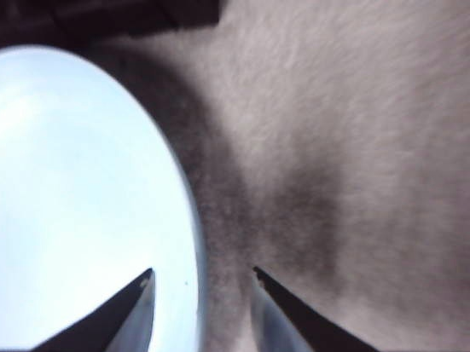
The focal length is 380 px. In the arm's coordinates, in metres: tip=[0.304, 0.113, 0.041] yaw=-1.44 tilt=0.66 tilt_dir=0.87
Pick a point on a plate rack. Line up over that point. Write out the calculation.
Plate rack: at (128, 13)
Spot straight below the gripper: (242, 286)
Offset right in the image ≈ -0.042 m
Offset up in the image ≈ 0.110 m
Image right, in the arm's axes = (cos(yaw), sin(yaw)) = (cos(-1.44), sin(-1.44)) = (0.130, -0.991)
Image up, in the arm's axes = (-sin(yaw), cos(yaw)) = (0.991, 0.130)
Move = offset right · image right + offset up · image up = -0.042 · (0.130, -0.991) + 0.110 · (0.991, 0.130) = (0.104, 0.056) m
Goal = tip + move = (0.304, 0.113) + (0.104, 0.056) = (0.408, 0.169) m
Length of the move = √(0.104² + 0.056²) = 0.118 m
Already lined up (within 0.02 m)? 0.118 ≥ 0.02, so no
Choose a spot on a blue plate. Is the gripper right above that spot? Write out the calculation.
Blue plate: at (43, 214)
Spot straight below the gripper: (242, 286)
Offset right in the image ≈ -0.108 m
Offset up in the image ≈ 0.030 m
Image right, in the arm's axes = (cos(yaw), sin(yaw)) = (cos(-1.44), sin(-1.44)) = (0.130, -0.991)
Image up, in the arm's axes = (-sin(yaw), cos(yaw)) = (0.991, 0.130)
Move = offset right · image right + offset up · image up = -0.108 · (0.130, -0.991) + 0.030 · (0.991, 0.130) = (0.016, 0.111) m
Goal = tip + move = (0.304, 0.113) + (0.016, 0.111) = (0.320, 0.224) m
Length of the move = √(0.016² + 0.111²) = 0.112 m
Lined up (within 0.02 m)? 0.112 ≥ 0.02, so no
